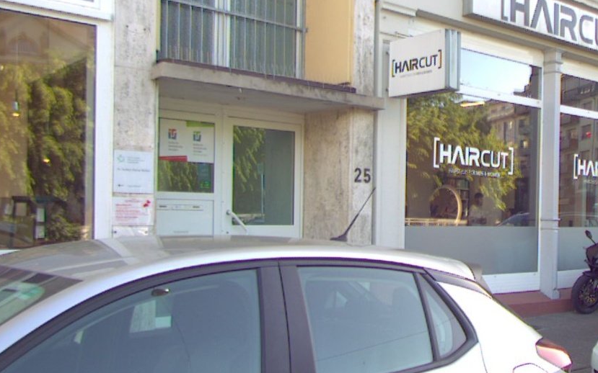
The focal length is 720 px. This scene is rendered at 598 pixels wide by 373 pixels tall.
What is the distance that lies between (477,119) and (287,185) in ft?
27.3

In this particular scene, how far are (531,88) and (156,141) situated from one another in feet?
18.4

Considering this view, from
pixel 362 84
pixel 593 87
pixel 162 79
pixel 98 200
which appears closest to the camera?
pixel 98 200

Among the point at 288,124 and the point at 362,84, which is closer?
the point at 362,84

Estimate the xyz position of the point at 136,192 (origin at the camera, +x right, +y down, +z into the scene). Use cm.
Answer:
(-138, 5, 643)

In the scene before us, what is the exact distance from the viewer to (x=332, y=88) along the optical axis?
7.33m

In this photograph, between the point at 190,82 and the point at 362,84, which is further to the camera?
the point at 362,84

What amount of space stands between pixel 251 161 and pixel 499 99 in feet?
11.1

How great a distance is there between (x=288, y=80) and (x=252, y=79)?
402mm

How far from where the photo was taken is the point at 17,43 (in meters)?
9.21

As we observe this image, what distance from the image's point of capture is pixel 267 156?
9136 millimetres

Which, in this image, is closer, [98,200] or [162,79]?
[98,200]

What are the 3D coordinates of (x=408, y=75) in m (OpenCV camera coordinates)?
(1.19, -1.16, 7.73)

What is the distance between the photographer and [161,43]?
664 cm

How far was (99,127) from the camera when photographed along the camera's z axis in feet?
20.7

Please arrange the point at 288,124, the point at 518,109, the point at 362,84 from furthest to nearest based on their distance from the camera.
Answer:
the point at 518,109 > the point at 288,124 > the point at 362,84

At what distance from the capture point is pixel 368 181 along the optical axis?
7838mm

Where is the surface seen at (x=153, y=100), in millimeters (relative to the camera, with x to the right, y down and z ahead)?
(-1428, -822, 7436)

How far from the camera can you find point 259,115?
8.10m

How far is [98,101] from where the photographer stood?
6.31 m

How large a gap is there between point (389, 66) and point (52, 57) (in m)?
3.61

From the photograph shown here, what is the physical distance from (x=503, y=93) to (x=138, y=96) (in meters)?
5.09

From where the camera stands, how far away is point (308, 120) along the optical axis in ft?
27.6
